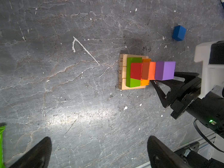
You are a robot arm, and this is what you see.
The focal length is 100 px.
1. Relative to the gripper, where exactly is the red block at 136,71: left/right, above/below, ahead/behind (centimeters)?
Move the gripper 7.3 centimetres right, 2.3 centimetres up and 12.4 centimetres forward.
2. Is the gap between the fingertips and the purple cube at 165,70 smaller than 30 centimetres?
yes
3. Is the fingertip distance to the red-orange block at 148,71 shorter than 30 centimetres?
yes
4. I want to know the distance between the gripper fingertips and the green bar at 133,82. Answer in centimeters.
Something like 15.7 centimetres.
